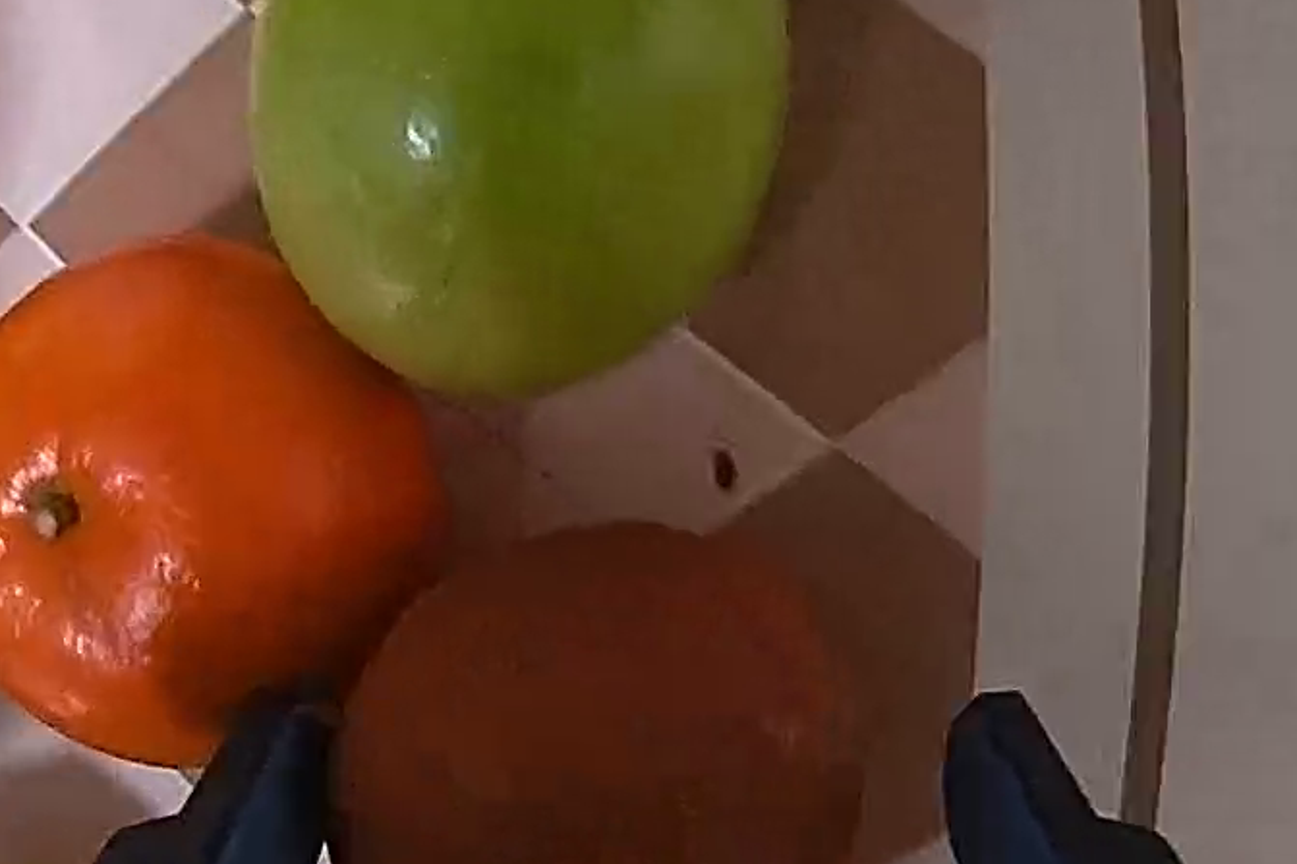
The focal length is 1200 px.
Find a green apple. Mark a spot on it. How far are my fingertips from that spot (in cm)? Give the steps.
Where the fingertips would meet: pixel (642, 734), depth ≈ 12.9 cm
Green apple: pixel (518, 20), depth ≈ 10.2 cm
Ahead = object depth − fingertip depth = 10.2 − 12.9 = -2.7 cm
Right of the fingertips ≈ -1.1 cm
Down from the fingertips ≈ -7.1 cm
Total distance = √(ahead² + right² + down²) = √((-2.7)² + (-1.1)² + (-7.1)²) = 7.7 cm
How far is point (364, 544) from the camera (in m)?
0.125
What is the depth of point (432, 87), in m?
0.102
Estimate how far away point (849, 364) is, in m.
0.143
